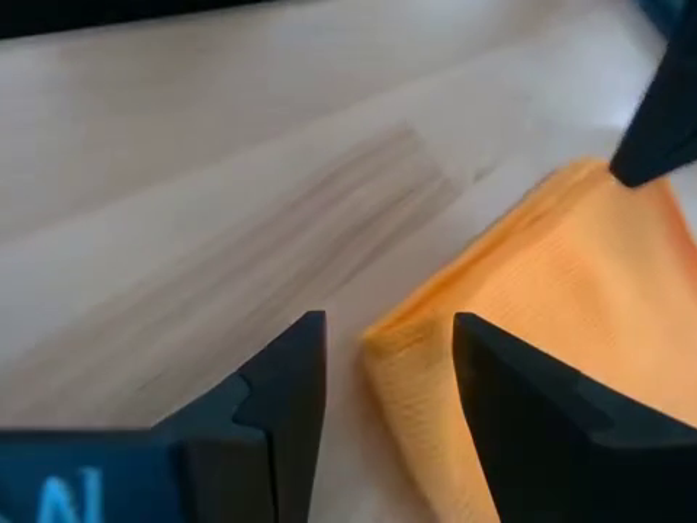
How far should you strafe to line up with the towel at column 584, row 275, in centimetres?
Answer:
It's 8.6 cm to the right.
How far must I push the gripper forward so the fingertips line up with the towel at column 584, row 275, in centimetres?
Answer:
7.4 cm ahead.
